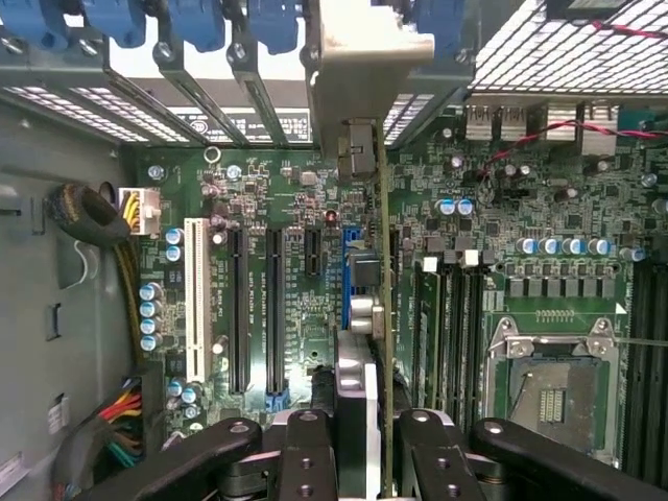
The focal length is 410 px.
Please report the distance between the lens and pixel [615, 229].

approximately 22.7 centimetres

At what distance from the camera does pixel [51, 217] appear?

approximately 15.9 centimetres

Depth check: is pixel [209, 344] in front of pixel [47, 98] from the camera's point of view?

no

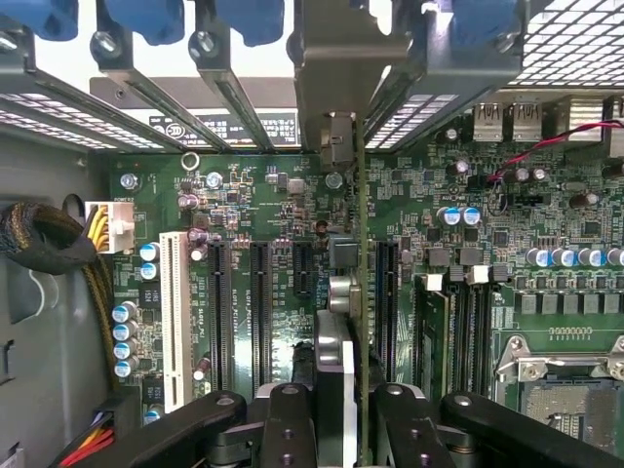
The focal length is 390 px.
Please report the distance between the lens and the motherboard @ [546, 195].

approximately 18.8 centimetres

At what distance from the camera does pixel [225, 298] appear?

approximately 18.8 centimetres

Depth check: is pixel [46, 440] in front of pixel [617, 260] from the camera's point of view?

yes

